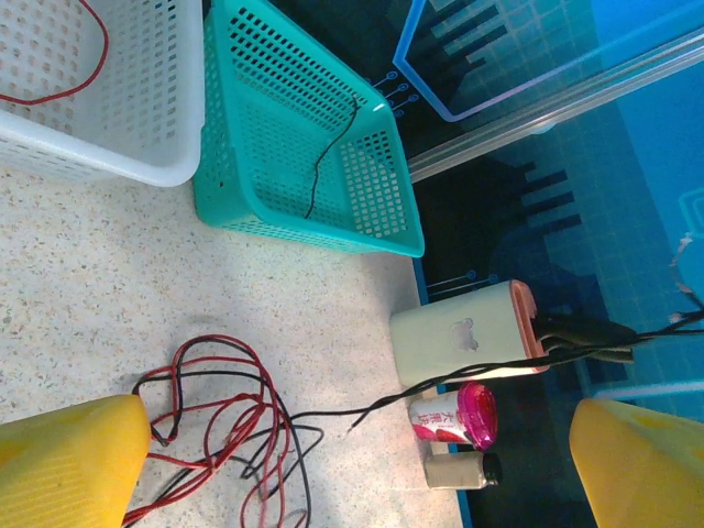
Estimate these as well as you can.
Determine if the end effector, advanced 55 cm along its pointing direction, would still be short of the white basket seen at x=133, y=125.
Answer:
No.
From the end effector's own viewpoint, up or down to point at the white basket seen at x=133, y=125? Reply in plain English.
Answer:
It has to go up to point at the white basket seen at x=133, y=125.
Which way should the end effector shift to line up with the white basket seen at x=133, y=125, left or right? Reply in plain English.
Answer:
Left.
